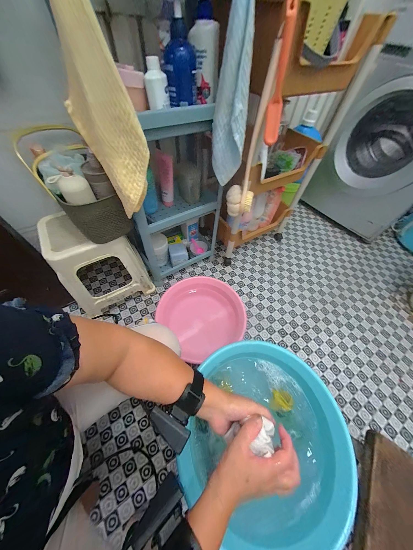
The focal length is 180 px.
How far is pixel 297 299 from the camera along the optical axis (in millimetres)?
912

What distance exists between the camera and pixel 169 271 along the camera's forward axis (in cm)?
89.2

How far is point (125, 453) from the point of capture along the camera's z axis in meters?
0.561

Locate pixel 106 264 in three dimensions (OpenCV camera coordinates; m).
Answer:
(-0.542, -0.057, 0.964)

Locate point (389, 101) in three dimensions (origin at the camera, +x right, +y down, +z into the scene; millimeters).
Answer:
(882, -838, 858)

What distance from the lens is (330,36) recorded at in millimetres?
469

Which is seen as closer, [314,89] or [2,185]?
[314,89]

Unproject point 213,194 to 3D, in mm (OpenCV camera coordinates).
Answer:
(33, -364, 809)

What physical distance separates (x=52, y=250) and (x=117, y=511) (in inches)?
30.29

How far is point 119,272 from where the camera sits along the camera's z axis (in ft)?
3.067

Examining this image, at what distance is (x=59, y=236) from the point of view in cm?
59.2

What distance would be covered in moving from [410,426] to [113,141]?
50.12 inches

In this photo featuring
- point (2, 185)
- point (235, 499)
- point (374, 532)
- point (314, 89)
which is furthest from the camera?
point (2, 185)

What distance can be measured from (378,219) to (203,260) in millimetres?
1047

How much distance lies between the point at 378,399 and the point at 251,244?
877 mm

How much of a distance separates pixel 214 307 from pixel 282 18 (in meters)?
0.822

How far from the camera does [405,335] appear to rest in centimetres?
83.8

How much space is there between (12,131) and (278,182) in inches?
35.33

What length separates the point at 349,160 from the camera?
0.990 metres

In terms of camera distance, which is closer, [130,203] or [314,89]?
[130,203]

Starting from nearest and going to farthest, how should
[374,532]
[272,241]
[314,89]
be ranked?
1. [374,532]
2. [314,89]
3. [272,241]

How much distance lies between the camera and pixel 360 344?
796 millimetres
